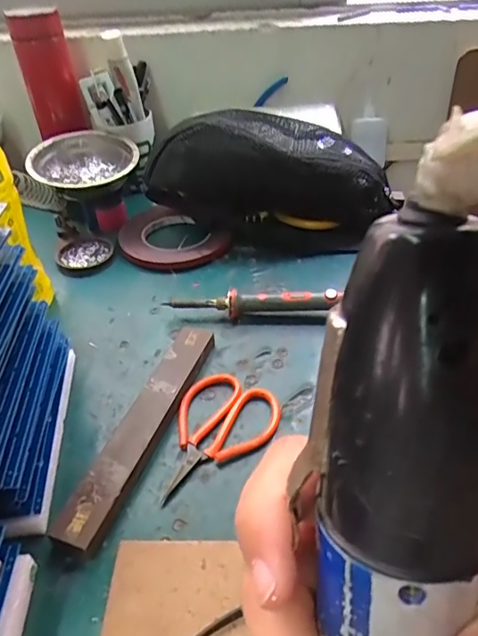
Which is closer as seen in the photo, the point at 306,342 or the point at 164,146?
the point at 306,342

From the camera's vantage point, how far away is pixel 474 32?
479mm

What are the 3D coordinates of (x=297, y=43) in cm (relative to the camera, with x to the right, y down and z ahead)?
(6.9, -32.4, 59.3)

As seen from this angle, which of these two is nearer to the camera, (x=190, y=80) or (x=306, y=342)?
(x=306, y=342)

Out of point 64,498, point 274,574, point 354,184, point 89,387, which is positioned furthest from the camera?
point 354,184

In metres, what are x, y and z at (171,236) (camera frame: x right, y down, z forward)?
(-0.083, -0.100, 0.618)

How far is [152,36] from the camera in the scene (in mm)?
636

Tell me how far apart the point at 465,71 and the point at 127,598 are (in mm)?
618

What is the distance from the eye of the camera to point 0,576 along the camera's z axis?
0.982 feet

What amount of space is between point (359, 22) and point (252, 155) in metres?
0.189

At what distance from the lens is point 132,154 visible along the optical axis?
0.606 metres

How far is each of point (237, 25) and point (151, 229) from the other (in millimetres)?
268

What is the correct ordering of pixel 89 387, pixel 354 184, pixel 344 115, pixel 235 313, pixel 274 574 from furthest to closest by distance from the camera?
pixel 344 115, pixel 354 184, pixel 235 313, pixel 89 387, pixel 274 574

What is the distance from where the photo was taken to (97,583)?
308 mm

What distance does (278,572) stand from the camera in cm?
11.8

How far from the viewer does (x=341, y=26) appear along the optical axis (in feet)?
1.851

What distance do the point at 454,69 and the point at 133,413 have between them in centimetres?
50.7

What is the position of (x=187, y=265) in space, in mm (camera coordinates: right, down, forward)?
(-56, -58, 548)

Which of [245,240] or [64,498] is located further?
[245,240]

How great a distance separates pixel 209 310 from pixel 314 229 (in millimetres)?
176

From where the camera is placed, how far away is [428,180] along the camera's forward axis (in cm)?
8.4

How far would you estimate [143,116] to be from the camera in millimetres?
641

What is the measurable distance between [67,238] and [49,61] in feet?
0.722
